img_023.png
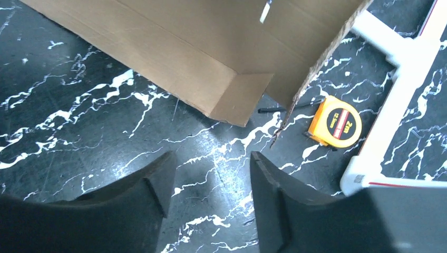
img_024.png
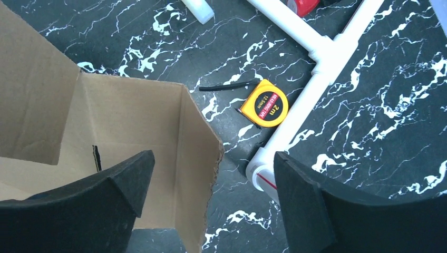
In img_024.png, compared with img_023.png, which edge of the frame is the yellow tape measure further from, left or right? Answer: right
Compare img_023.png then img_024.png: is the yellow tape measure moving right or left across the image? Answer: left
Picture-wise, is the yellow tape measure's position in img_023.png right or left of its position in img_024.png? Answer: right
